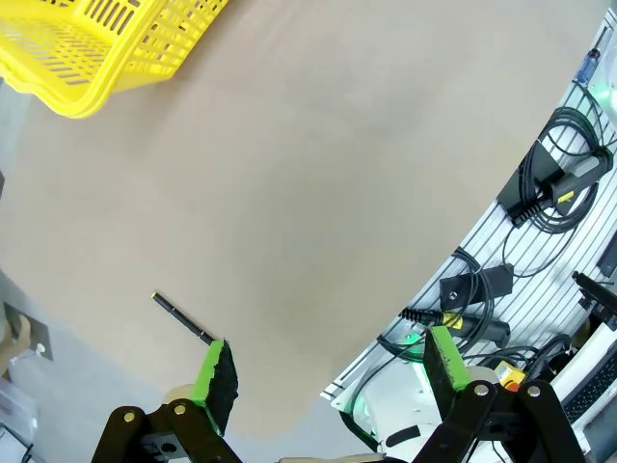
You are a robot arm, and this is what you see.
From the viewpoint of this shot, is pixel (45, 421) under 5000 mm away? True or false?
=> true
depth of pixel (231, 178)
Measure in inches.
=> 15.5
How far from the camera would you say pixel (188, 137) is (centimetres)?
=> 37.9
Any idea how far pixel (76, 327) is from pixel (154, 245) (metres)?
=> 0.235
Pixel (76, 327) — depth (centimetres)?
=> 47.4
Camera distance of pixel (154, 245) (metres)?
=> 0.422
